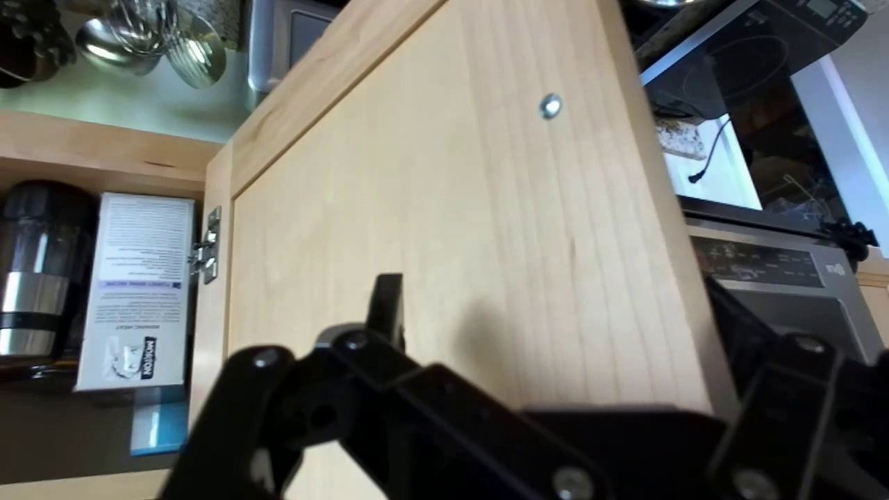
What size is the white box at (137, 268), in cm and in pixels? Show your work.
True size: about 16.7 cm
Opposite edges: (129, 388), (143, 195)
Size in the image = sqrt((143 - 129)^2 + (388 - 195)^2) = 194 px
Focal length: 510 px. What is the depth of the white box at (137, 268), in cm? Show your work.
Depth = focal length * true size / size in the image = 510 * 16.7 / 194 = 43.9 cm
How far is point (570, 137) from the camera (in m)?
0.163
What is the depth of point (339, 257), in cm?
26.3
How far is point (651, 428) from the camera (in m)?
0.091
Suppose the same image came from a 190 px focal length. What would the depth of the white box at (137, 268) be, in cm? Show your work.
Depth = focal length * true size / size in the image = 190 * 16.7 / 194 = 16.4 cm
